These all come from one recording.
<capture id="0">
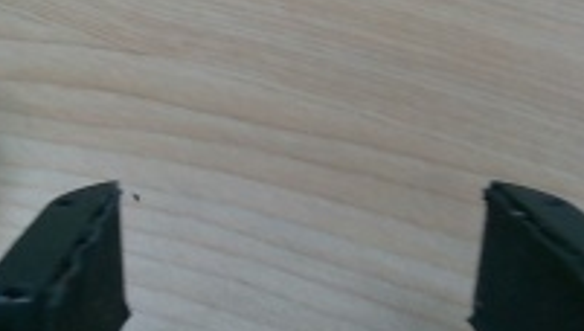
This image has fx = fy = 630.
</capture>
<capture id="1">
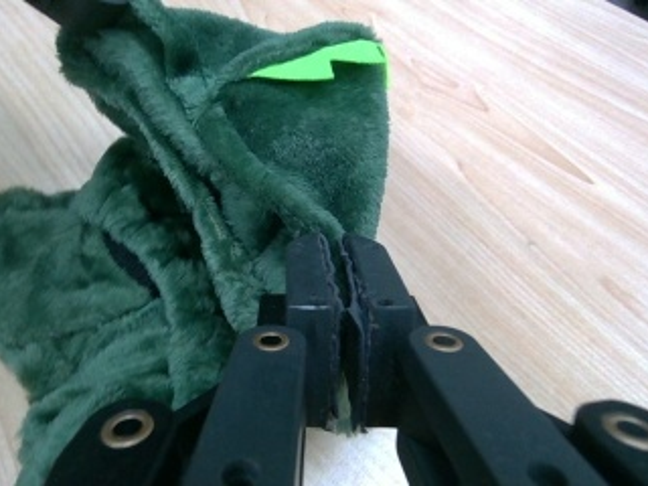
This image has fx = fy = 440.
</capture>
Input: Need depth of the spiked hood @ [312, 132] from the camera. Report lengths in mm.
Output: ~113 mm
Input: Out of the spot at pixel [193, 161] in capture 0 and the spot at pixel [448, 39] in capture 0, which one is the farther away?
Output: the spot at pixel [448, 39] in capture 0
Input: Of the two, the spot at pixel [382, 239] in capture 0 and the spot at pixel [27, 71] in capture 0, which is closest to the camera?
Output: the spot at pixel [382, 239] in capture 0
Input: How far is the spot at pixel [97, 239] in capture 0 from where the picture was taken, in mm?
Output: ~80 mm
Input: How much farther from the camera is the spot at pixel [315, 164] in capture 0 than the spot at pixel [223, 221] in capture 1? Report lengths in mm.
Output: 23 mm
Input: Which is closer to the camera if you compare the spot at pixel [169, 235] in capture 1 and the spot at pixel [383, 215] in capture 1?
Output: the spot at pixel [169, 235] in capture 1
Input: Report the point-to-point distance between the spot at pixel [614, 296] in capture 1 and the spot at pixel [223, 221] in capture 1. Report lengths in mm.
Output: ~192 mm
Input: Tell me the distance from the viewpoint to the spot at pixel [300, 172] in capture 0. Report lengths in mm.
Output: ~138 mm
